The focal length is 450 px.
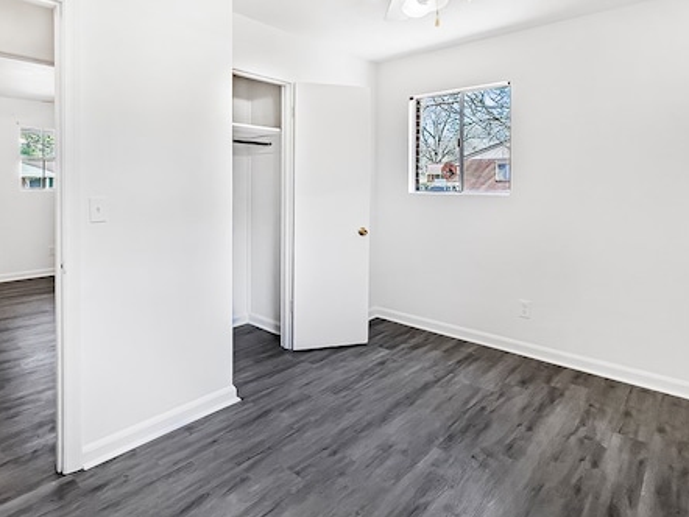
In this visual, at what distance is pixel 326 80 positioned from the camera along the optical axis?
3791mm

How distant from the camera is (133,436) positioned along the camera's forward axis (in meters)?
2.27

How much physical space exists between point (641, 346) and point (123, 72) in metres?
3.60

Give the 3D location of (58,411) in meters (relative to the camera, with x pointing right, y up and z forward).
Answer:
(-1.34, -0.71, 2.03)

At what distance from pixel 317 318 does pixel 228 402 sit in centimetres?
116

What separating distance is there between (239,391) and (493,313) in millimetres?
2172

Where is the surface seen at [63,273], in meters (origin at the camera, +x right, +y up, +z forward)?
(-1.30, -0.07, 1.98)

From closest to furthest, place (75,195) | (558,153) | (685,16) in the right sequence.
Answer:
1. (75,195)
2. (685,16)
3. (558,153)

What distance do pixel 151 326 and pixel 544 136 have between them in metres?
3.05

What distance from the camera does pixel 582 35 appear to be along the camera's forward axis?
3.23 metres

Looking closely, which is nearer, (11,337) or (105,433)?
(105,433)

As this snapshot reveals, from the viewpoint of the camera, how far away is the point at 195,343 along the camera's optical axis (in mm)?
2565

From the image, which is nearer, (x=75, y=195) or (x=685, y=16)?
(x=75, y=195)

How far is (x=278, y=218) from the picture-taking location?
396cm

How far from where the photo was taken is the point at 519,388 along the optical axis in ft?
10.3

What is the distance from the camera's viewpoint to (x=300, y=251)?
3.62m

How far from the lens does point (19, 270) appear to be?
19.9ft

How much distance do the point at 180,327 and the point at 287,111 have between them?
191 centimetres

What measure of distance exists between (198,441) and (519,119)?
126 inches

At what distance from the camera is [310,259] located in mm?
3661

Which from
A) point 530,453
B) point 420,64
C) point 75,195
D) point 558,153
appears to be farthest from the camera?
point 420,64

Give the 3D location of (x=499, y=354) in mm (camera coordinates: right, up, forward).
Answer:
(1217, -754, 3737)

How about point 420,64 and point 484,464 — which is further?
point 420,64
